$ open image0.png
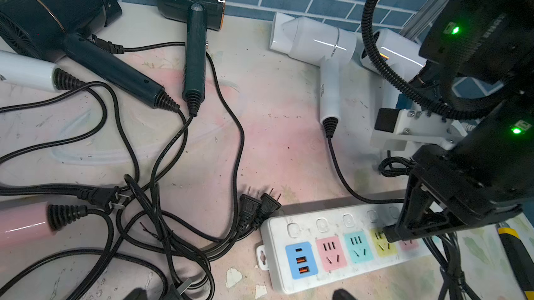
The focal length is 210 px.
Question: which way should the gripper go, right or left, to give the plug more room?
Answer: right

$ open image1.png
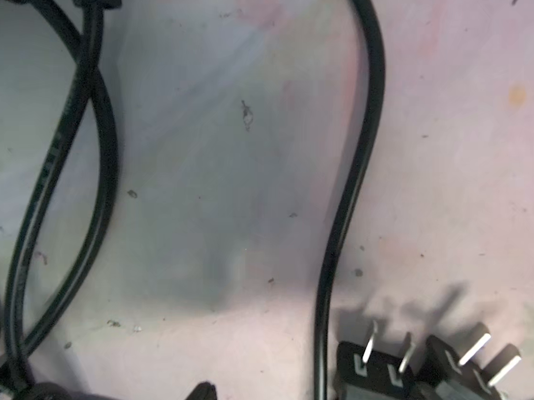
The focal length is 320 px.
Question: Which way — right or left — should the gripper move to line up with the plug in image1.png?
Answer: right

